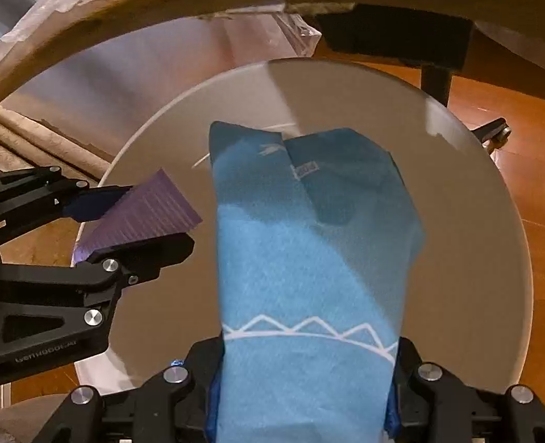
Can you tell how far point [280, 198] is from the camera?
Looks like 86 mm.
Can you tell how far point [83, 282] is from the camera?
Looks like 106 mm.
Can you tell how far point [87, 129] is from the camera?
Looks like 536 mm.
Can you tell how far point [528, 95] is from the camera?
Looks like 784 mm.
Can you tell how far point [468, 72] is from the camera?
Looks like 894 mm.
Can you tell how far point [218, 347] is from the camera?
Looks like 90 mm.
